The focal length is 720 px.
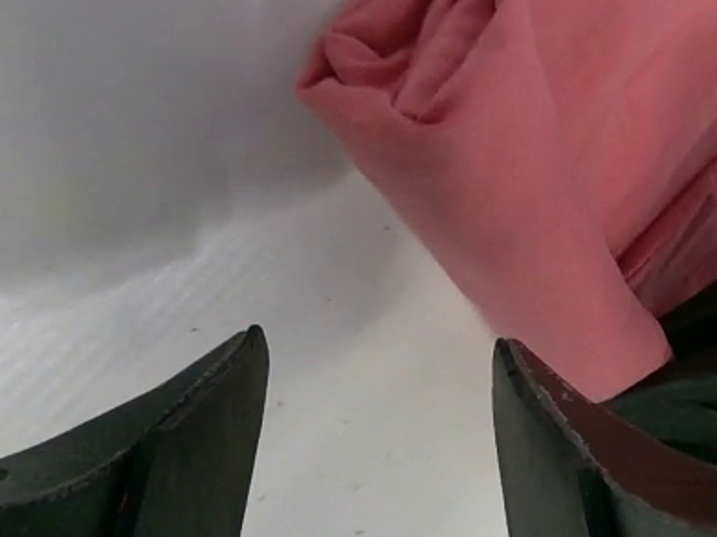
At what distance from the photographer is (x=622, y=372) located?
0.209 m

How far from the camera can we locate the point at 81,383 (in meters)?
0.175

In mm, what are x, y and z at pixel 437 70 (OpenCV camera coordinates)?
(16, -41, 146)

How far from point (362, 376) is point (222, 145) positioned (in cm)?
9.0

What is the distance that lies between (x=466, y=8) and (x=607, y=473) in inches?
4.14

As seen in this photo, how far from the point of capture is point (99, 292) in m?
0.166

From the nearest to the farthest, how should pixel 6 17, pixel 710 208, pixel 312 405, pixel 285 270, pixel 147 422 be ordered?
pixel 147 422, pixel 6 17, pixel 285 270, pixel 312 405, pixel 710 208

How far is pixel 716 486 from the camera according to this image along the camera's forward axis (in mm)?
73

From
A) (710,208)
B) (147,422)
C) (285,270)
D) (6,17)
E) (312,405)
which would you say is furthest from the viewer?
(710,208)

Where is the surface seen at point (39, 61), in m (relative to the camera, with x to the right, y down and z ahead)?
(-0.060, -0.039, 0.138)

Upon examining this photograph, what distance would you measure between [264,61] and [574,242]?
87 millimetres

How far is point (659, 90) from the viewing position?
8.61 inches

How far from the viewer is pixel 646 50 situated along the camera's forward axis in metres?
0.207

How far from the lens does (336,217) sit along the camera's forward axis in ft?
0.621

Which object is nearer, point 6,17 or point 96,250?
point 6,17

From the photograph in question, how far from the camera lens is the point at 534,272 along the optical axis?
0.176 m

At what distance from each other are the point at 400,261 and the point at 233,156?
6.3cm

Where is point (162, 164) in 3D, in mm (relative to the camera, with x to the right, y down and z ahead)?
(-43, -23, 159)

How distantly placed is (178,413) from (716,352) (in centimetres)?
17.8

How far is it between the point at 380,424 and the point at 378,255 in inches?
2.54

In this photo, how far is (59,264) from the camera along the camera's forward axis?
6.25 inches

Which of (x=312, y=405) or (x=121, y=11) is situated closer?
(x=121, y=11)

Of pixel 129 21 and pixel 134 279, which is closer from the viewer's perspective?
pixel 129 21
